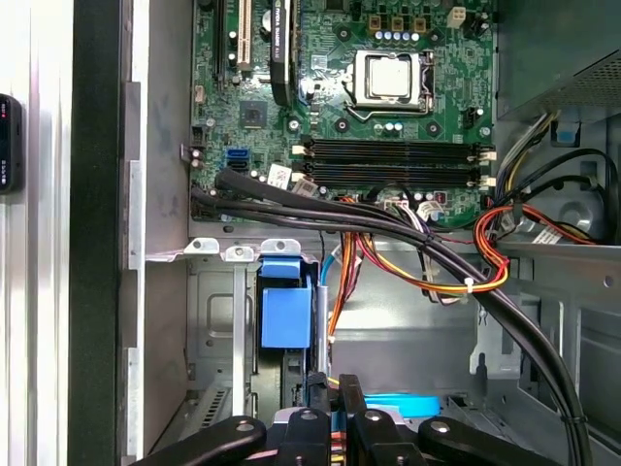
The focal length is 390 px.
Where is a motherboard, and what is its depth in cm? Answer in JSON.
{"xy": [328, 99], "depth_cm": 31.1}
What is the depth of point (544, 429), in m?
0.249
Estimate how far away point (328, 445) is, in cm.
9.5
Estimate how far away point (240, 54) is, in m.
0.293
